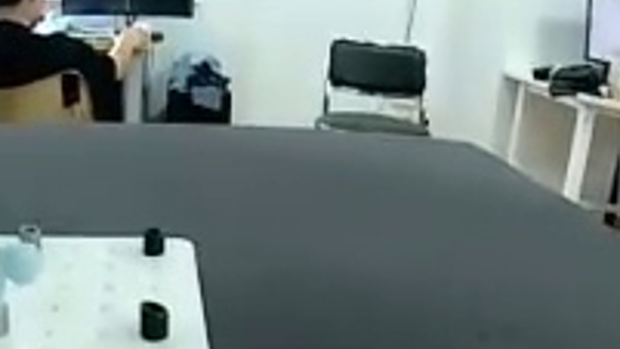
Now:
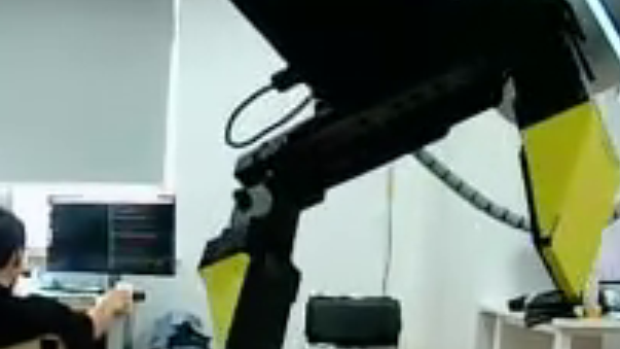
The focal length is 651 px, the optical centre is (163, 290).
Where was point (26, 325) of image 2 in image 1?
[45, 62]
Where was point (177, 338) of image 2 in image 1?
[195, 78]
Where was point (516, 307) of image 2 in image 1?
[540, 76]
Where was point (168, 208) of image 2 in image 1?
out of view
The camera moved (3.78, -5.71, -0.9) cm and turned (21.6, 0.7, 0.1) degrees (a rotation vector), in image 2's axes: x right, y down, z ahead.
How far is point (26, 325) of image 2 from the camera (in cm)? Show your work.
In image 1: (45, 62)
Lens distortion: too large to triangulate
Depth by eye ≈ 168.7 cm
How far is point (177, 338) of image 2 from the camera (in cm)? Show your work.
In image 1: (195, 78)
Lens distortion: too large to triangulate
Depth by eye ≈ 257.6 cm
